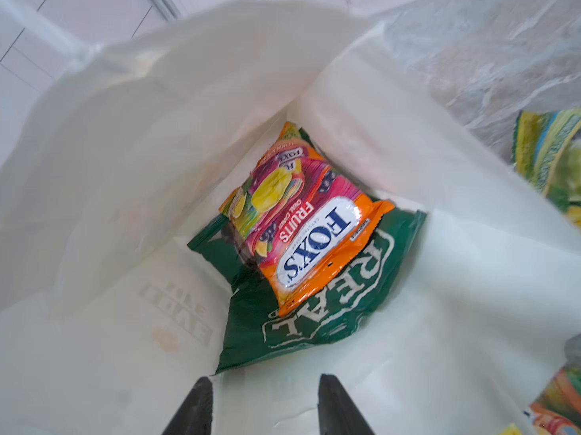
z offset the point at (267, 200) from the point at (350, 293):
75 mm
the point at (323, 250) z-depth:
239 mm
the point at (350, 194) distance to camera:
237 mm
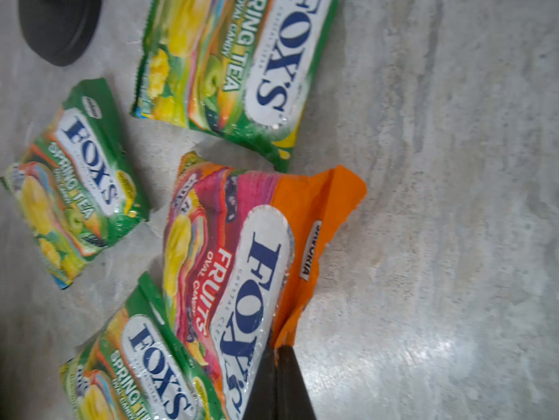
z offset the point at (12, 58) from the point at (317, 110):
125 mm
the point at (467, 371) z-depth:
140 mm
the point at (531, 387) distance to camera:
130 mm
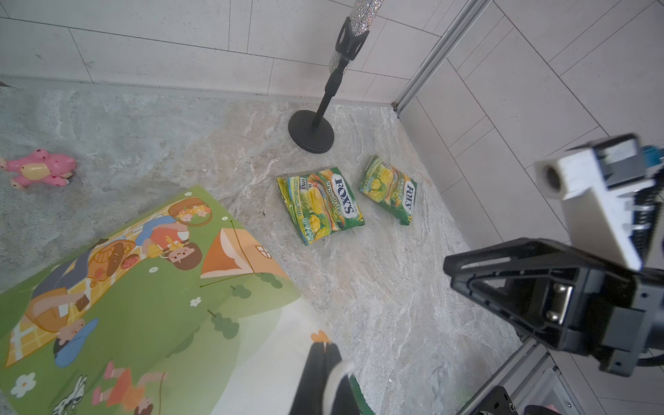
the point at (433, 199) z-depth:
627 mm
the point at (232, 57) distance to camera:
467 mm
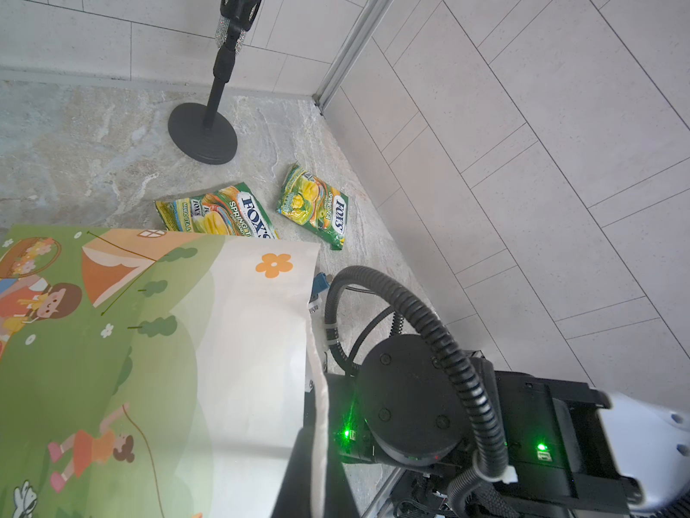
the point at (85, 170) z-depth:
340 mm
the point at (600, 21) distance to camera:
487 mm
